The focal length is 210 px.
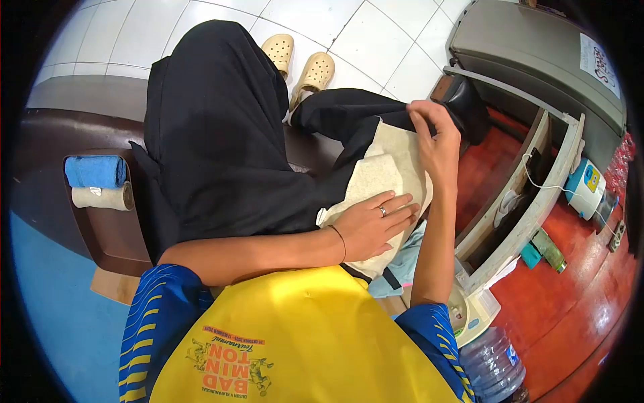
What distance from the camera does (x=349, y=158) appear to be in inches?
14.01

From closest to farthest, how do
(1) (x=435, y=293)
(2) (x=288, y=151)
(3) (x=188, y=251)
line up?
1. (3) (x=188, y=251)
2. (1) (x=435, y=293)
3. (2) (x=288, y=151)

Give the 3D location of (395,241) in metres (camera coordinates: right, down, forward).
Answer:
(0.122, 0.062, 0.349)

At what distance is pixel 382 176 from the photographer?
0.317 metres

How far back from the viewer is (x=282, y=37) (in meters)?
0.524

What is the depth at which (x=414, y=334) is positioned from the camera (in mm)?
239

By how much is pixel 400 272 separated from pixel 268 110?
18.92 inches

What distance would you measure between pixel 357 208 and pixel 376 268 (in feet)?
0.460

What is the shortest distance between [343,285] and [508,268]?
3.057 feet

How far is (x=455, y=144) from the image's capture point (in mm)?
235

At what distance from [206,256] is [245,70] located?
0.782 feet

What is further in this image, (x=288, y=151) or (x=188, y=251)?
(x=288, y=151)

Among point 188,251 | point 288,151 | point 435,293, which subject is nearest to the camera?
point 188,251

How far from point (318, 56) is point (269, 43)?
18.4cm

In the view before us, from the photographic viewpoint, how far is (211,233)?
23.8 centimetres

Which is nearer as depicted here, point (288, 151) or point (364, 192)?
point (364, 192)

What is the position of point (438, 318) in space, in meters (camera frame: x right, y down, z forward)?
(0.175, 0.175, 0.252)

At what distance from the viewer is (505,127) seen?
794 mm

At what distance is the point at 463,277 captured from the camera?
565 mm

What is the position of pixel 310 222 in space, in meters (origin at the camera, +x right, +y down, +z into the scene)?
(-0.024, 0.023, 0.304)

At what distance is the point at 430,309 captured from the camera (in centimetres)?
27.2

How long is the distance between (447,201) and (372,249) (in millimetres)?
136
